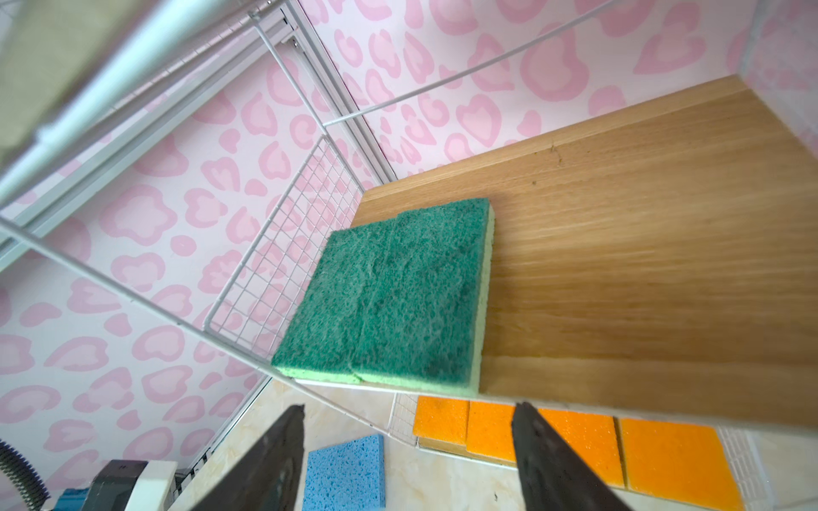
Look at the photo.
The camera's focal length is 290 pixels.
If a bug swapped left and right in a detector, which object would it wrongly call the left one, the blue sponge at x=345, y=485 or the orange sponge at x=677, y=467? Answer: The orange sponge.
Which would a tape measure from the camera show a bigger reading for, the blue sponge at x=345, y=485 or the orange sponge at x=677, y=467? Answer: The blue sponge.
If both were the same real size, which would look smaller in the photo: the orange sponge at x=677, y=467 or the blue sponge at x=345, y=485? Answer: The blue sponge.
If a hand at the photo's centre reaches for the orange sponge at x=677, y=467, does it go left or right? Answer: Right.
